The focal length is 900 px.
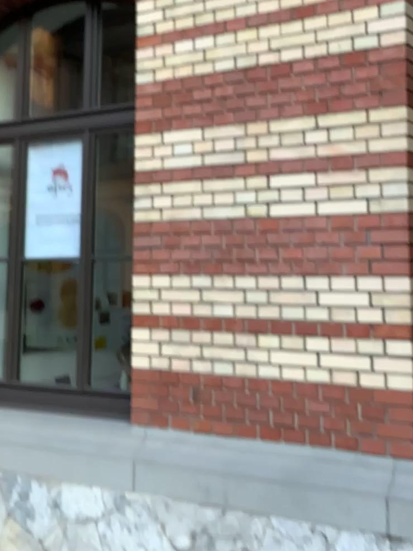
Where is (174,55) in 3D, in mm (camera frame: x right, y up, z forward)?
(-173, 1191, 4781)

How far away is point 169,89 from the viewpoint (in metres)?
4.79

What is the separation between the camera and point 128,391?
493 centimetres

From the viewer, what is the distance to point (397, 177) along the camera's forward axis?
4093 mm

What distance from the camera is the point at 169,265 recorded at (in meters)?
4.76

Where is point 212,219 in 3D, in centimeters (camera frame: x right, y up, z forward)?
(3, 29, 462)

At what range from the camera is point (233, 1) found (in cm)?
456

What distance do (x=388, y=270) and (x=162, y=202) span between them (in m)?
1.31

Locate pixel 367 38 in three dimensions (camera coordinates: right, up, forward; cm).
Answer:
(76, 111, 416)

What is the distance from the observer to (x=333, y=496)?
13.6 ft

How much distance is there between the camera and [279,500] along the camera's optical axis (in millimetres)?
4294

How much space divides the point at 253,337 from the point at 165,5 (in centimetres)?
187

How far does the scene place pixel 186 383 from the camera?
4.70 metres

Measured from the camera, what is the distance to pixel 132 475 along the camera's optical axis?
472 centimetres
